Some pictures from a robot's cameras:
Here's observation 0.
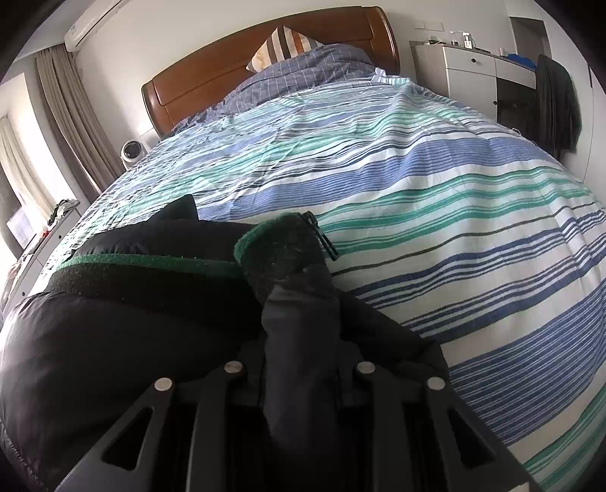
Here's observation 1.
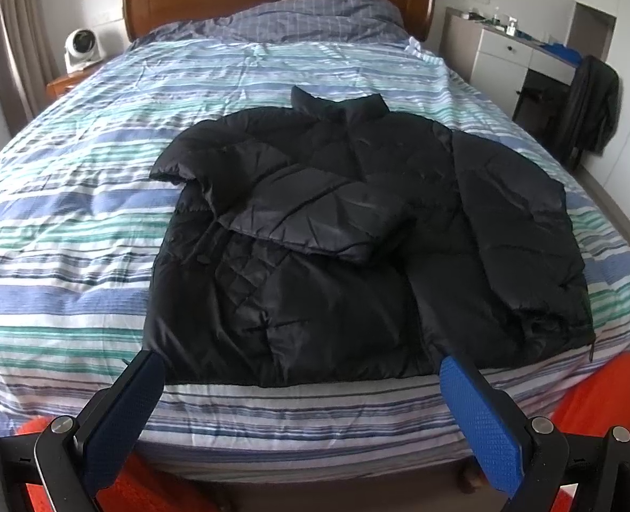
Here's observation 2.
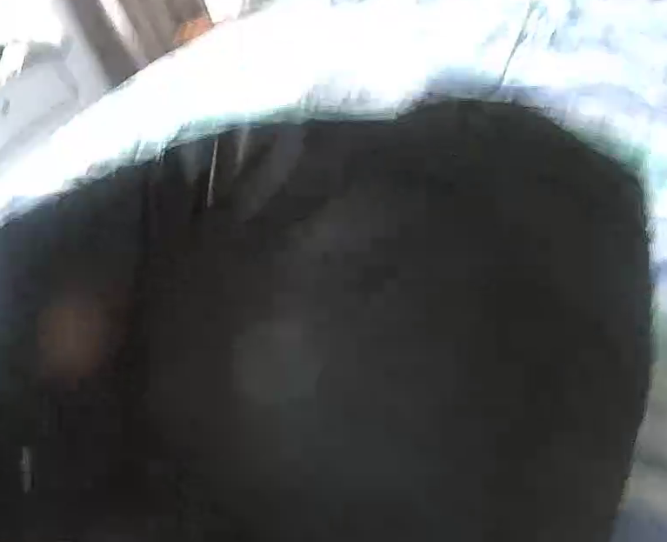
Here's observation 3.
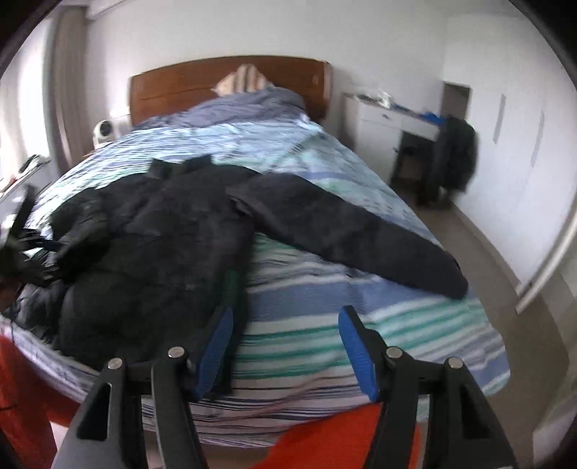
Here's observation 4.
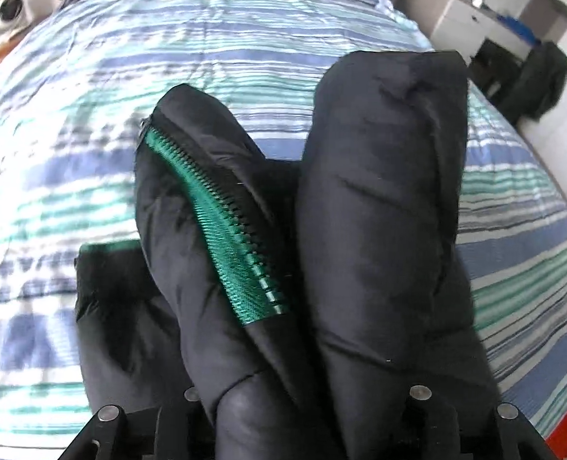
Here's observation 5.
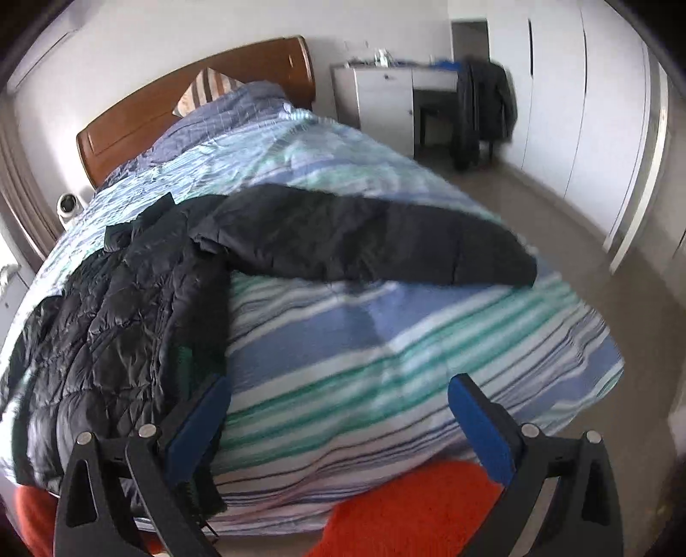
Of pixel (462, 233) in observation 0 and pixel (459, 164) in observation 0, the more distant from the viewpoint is pixel (459, 164) in observation 0.
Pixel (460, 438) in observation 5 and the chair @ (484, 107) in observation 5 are 169.8 cm apart.
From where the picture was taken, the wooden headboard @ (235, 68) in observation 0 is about 96.9 cm away.
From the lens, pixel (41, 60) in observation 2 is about 159.3 cm away.
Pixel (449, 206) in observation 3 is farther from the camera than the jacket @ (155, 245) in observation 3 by 129.3 cm.
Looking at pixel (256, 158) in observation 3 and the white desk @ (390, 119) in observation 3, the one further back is the white desk @ (390, 119) in observation 3.
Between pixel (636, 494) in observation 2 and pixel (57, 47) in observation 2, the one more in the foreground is pixel (636, 494) in observation 2.
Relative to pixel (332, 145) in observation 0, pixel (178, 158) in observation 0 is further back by 26.7 cm.
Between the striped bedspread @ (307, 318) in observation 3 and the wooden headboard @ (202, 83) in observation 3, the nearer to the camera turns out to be the striped bedspread.
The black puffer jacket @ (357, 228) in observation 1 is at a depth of 28.4 cm.
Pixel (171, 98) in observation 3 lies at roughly 126.4 cm from the camera.
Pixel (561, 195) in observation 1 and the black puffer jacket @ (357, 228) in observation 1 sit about 27.8 cm from each other.
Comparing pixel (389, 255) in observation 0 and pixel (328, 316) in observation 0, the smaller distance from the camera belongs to pixel (328, 316) in observation 0.
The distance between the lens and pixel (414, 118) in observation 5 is 134.1 cm.
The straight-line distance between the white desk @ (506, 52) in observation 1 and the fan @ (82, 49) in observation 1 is 228.7 cm.
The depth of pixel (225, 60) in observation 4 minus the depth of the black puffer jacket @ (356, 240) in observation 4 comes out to 38.5 cm.
